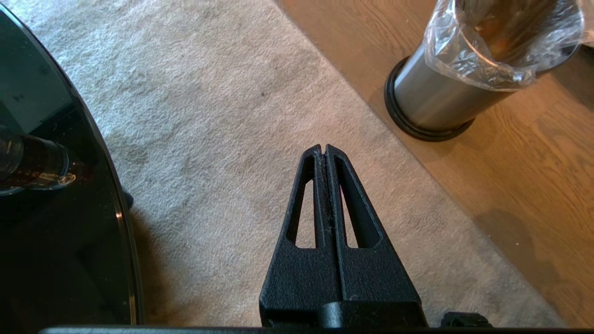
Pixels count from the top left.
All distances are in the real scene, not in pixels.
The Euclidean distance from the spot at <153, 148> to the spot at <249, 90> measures 27.1 centimetres.
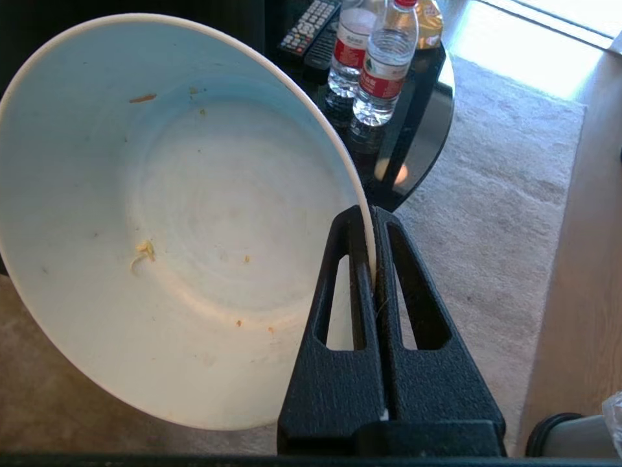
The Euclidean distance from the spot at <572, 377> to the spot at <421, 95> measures 74.9 centimetres.
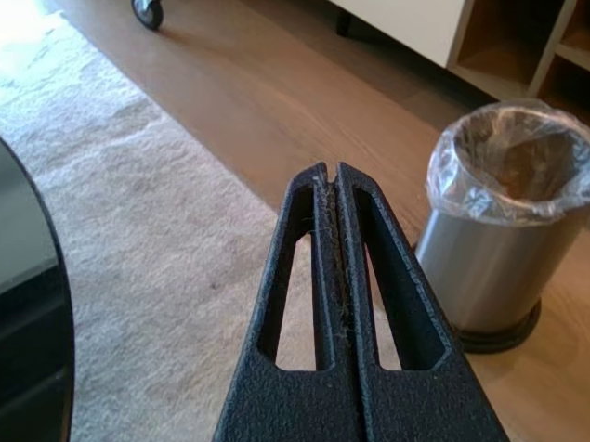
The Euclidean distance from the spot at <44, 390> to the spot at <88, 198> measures 77.3 centimetres.
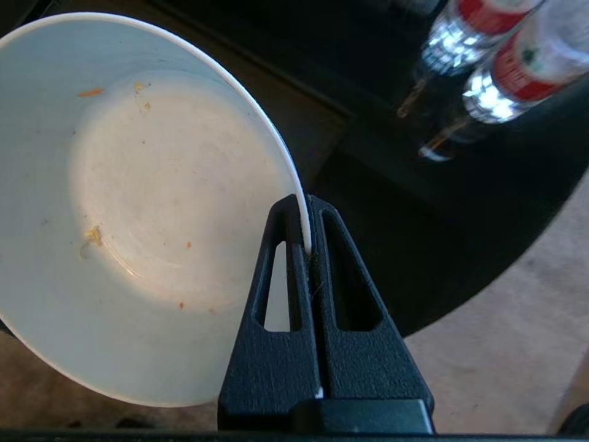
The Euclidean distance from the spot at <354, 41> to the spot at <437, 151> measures 15.7 centimetres.
